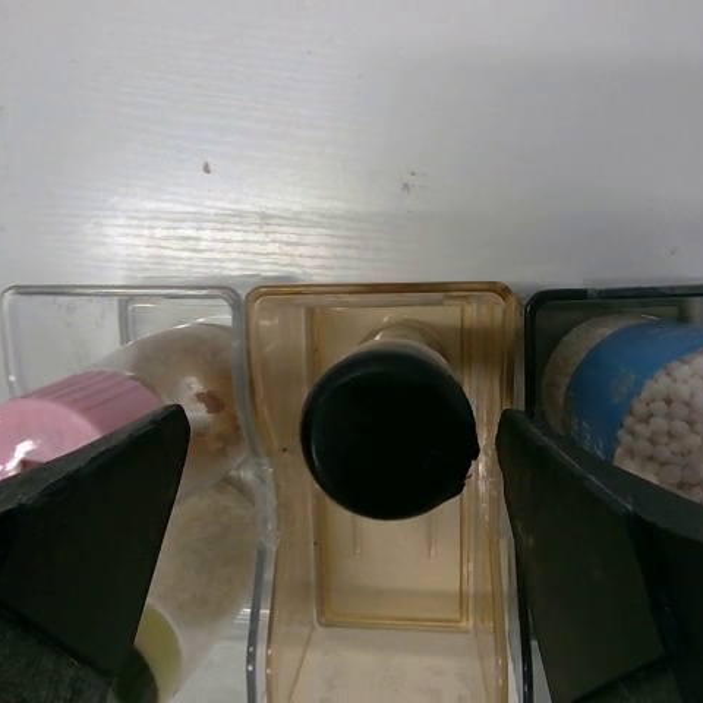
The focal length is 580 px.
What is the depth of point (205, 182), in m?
0.229
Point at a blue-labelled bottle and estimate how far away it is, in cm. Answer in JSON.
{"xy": [642, 384], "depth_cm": 13.8}
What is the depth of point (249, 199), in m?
0.228
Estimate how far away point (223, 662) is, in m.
0.262
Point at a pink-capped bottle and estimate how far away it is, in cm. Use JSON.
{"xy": [63, 428], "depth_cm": 13.5}
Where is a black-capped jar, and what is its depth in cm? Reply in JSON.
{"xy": [388, 432], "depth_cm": 12.9}
